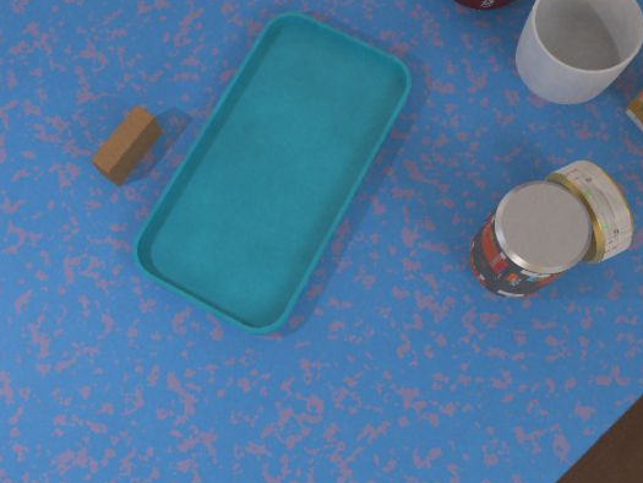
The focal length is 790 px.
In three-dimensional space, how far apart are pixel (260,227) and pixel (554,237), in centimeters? 26 centimeters.
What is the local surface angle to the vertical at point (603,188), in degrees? 81 degrees.
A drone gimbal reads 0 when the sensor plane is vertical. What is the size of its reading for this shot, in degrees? 75 degrees.
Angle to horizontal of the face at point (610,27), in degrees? 87 degrees.
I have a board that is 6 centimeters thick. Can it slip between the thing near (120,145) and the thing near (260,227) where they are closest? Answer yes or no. No.
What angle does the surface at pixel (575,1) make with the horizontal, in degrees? 88 degrees.
